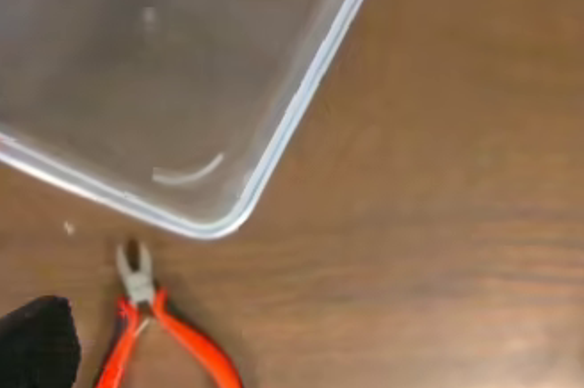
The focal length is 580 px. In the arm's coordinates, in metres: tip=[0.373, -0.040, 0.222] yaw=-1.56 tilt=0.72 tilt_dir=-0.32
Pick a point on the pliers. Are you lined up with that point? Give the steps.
Pliers: at (145, 305)
Going straight down, the gripper lands at: (231, 271)
Error right in the image ≈ -0.043 m
Error up in the image ≈ -0.017 m
Image right, in the arm's axes = (cos(yaw), sin(yaw)) = (cos(-1.56), sin(-1.56)) = (0.011, -1.000)
Image up, in the arm's axes = (-sin(yaw), cos(yaw)) = (1.000, 0.011)
Move = error right * image right + error up * image up = -0.043 * (0.011, -1.000) + (-0.017) * (1.000, 0.011) = (-0.017, 0.043) m
Goal = tip + move = (0.373, -0.040) + (-0.017, 0.043) = (0.356, 0.003) m
Distance to move = sqrt((-0.017)^2 + 0.043^2) = 0.046 m
Lined up (within 0.02 m)? 0.046 >= 0.02, so no
